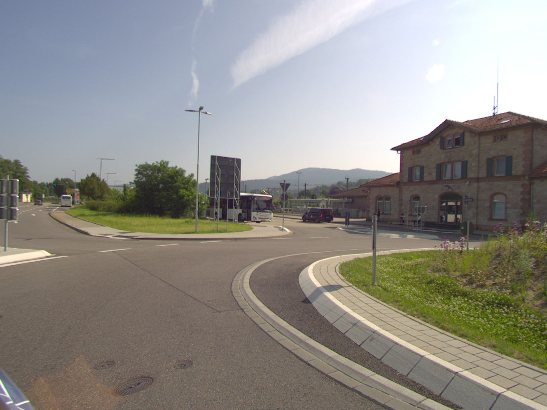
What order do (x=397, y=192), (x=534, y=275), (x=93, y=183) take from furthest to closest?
1. (x=93, y=183)
2. (x=397, y=192)
3. (x=534, y=275)

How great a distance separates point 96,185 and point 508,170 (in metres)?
63.1

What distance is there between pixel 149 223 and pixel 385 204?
92.1 ft

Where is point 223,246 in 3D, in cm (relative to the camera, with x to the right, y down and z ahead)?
(-247, 198, 1675)

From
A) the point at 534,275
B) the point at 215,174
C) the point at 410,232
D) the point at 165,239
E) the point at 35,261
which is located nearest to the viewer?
the point at 534,275

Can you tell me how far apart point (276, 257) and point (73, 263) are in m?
6.48

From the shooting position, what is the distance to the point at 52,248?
1447 centimetres

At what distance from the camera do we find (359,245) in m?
18.1

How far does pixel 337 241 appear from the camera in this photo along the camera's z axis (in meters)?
20.8

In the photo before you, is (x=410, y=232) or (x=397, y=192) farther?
(x=397, y=192)

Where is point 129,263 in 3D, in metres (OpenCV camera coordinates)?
(-4.40, 1.72, 10.28)

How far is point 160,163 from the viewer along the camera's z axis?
141ft

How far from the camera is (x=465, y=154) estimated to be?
106 feet

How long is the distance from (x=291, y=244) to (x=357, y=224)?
22512 millimetres

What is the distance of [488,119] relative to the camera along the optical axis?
3375 centimetres

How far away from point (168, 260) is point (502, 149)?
29969 mm

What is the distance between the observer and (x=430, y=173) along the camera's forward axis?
3586cm

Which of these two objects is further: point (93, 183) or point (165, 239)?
point (93, 183)

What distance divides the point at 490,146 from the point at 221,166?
77.8 feet

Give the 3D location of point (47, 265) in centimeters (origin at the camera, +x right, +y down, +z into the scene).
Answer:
(-647, 169, 959)

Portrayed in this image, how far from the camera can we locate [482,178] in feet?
102

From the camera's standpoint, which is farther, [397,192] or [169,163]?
[169,163]

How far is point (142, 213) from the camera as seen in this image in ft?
143
